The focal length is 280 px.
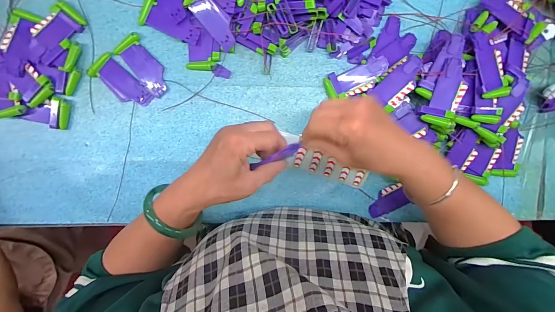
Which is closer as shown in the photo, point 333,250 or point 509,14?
point 333,250

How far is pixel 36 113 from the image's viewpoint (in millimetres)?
407

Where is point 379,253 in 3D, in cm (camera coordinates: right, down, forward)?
(10.9, 10.4, 30.0)

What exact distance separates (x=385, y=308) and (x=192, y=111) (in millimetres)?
347

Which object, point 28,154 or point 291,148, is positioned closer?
point 291,148

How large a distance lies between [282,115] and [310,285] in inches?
10.29

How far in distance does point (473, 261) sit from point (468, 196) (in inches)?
3.17

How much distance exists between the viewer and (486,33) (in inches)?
15.16

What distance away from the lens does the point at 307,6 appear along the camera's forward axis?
388 millimetres

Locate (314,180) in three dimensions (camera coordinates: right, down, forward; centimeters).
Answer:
(5.8, 3.8, 43.8)

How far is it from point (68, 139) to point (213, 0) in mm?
297

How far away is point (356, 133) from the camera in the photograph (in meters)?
0.271

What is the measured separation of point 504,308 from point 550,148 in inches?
12.78

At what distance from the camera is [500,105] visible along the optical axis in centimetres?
39.0

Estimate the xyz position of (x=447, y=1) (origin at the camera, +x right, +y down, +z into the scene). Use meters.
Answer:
(0.254, -0.230, 0.420)

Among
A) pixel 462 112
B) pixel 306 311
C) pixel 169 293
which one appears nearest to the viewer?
pixel 306 311

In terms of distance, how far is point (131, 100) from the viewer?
0.413 metres

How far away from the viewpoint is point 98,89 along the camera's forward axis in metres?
0.412

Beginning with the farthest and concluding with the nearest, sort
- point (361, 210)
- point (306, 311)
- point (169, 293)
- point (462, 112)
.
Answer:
1. point (361, 210)
2. point (462, 112)
3. point (169, 293)
4. point (306, 311)

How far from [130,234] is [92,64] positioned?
25.1cm

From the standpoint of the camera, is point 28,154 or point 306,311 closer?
point 306,311

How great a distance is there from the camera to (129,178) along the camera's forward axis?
427 mm

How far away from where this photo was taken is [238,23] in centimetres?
39.4
